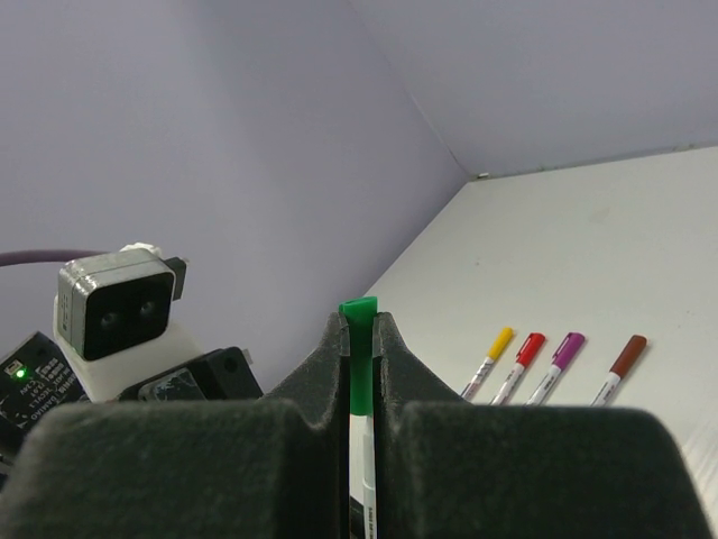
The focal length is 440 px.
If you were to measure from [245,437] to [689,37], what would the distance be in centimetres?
63.7

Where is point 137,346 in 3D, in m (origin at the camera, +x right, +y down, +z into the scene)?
(-0.110, 0.034, 0.209)

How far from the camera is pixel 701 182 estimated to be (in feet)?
1.565

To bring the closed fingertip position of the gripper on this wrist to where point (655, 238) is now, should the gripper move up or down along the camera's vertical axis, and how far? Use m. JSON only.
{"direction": "up", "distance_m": 0.055}

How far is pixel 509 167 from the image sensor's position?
32.93 inches

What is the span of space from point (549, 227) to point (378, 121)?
40.6 cm

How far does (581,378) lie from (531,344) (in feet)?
0.219

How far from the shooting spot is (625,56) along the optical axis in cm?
53.9

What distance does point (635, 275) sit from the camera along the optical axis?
1.437ft

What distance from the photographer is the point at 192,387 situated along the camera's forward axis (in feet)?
0.665

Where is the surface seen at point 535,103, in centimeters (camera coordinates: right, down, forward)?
(26.6, -27.0, 68.9)

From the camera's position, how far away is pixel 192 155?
712 mm

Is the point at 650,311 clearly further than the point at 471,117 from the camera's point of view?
No

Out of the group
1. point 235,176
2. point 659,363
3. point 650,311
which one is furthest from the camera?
point 235,176

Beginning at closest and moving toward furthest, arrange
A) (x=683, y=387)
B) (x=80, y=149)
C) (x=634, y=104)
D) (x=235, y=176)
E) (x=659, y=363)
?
(x=683, y=387) → (x=659, y=363) → (x=634, y=104) → (x=80, y=149) → (x=235, y=176)

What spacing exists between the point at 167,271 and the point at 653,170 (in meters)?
0.582

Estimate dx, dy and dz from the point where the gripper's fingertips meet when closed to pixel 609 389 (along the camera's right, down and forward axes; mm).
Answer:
(201, 78, 209)

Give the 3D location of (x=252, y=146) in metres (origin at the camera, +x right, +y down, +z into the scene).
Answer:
(-0.194, -0.220, 0.752)

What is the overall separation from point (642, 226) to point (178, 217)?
65.4cm

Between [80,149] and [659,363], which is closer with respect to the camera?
[659,363]

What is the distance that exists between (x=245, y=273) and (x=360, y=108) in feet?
1.231

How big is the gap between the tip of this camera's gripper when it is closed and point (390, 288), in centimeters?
63.3

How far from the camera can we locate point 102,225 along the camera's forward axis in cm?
66.6

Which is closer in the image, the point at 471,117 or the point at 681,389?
the point at 681,389

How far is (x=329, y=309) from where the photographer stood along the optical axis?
836 mm

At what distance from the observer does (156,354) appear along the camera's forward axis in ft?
0.699

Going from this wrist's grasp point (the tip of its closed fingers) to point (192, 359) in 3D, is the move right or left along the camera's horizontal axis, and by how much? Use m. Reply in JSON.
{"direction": "left", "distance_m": 0.087}
